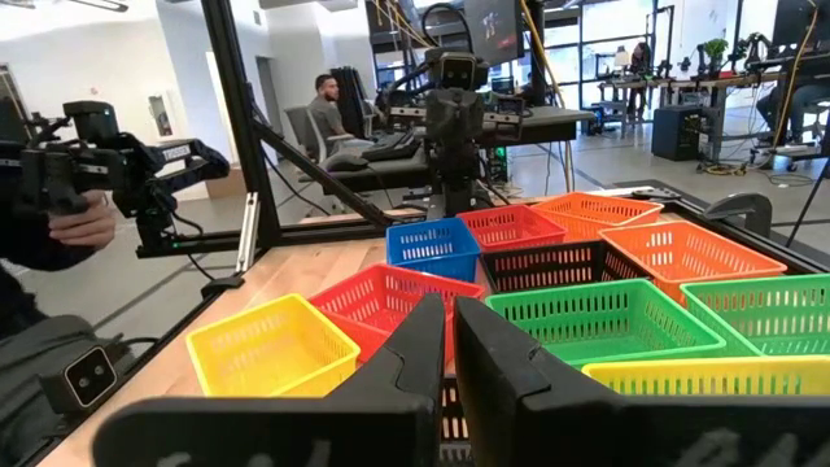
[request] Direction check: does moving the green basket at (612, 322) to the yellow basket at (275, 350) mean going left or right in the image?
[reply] Left
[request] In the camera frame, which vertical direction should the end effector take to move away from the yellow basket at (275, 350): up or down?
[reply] Up
